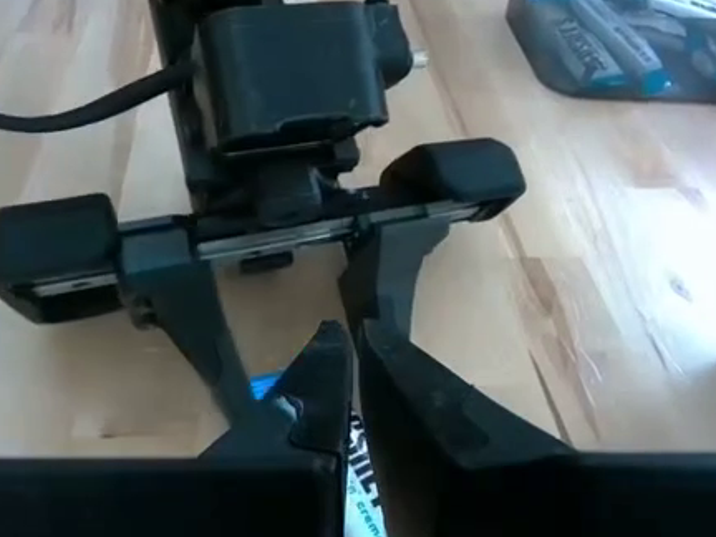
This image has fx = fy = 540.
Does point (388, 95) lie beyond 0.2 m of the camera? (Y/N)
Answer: Y.
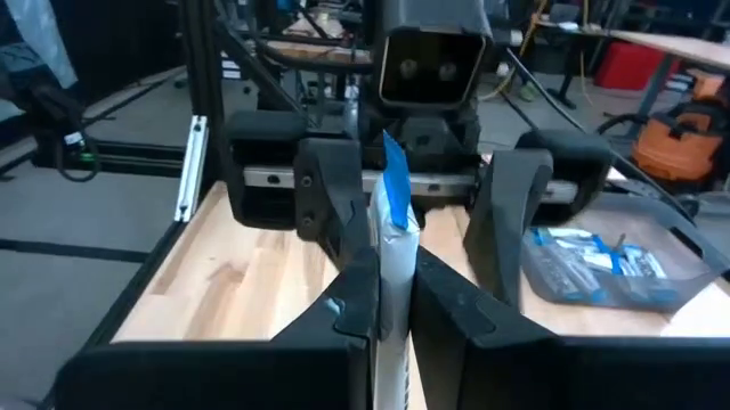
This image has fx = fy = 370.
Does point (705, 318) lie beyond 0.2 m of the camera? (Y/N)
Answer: Y.
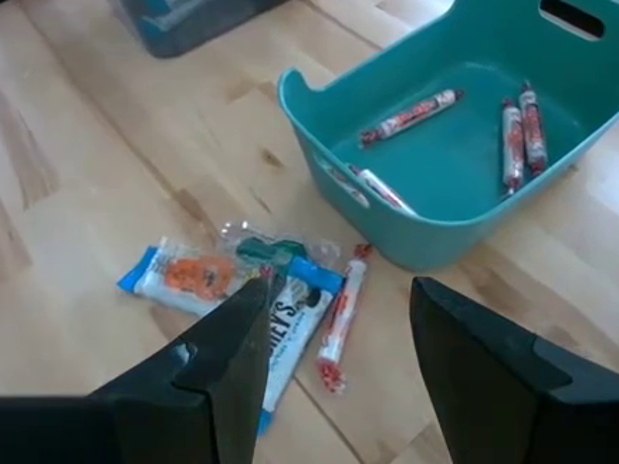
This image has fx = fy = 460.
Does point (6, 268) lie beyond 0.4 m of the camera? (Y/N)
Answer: N.
